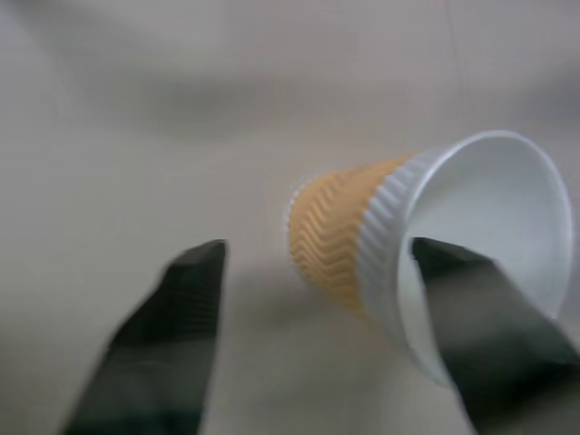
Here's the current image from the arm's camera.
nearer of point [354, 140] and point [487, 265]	point [487, 265]
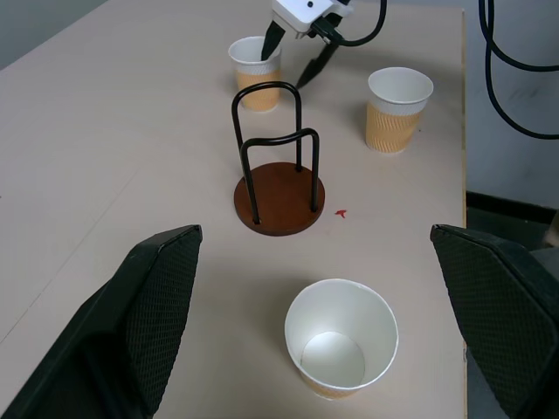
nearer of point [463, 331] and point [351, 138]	point [463, 331]
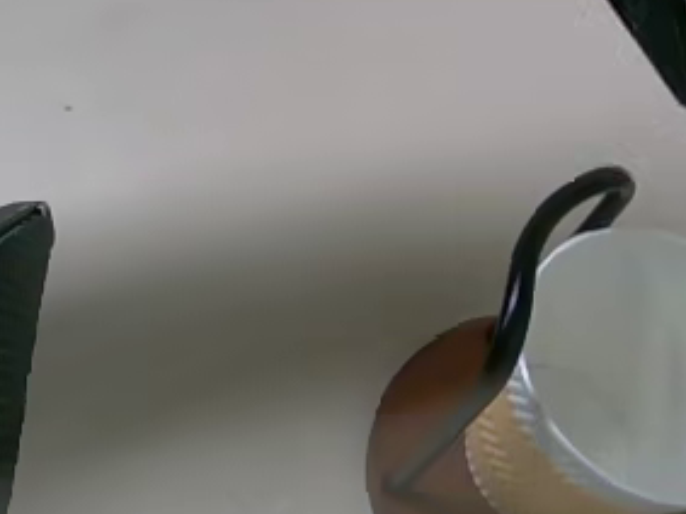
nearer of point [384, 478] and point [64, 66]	point [384, 478]
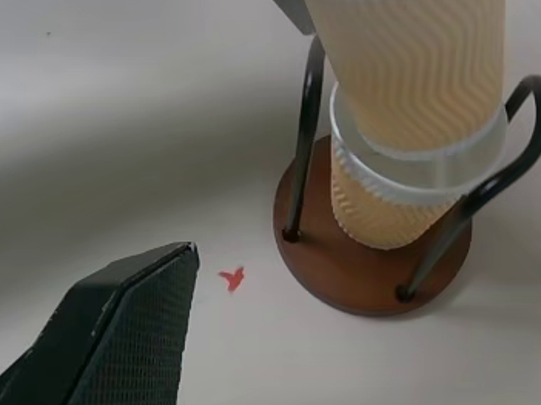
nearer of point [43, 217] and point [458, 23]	point [458, 23]
